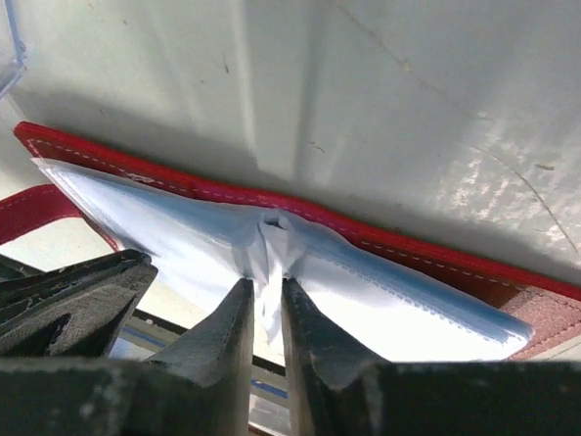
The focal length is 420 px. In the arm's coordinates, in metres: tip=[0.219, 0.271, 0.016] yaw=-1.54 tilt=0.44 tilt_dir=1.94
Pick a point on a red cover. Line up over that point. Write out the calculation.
Red cover: at (563, 309)
Where the gripper would land: (274, 272)
Error right in the picture ≈ 0.072 m
Error up in the picture ≈ 0.047 m (measured in the arm's xy plane; from this camera angle, the point appears below the landing spot)
Picture right, in the arm's axes = (cos(yaw), sin(yaw)) = (cos(-1.54), sin(-1.54)) = (0.031, -1.000)
Picture up, in the arm's axes = (-sin(yaw), cos(yaw)) = (1.000, 0.031)
Move = error right × picture right + error up × picture up = 0.072 × (0.031, -1.000) + 0.047 × (1.000, 0.031) = (0.049, -0.071) m
Goal = tip + move = (0.219, 0.271) + (0.049, -0.071) = (0.268, 0.200) m
Length of the move = √(0.049² + (-0.071)²) = 0.086 m
Lined up before the move (within 0.02 m)? 0.086 ≥ 0.02, so no
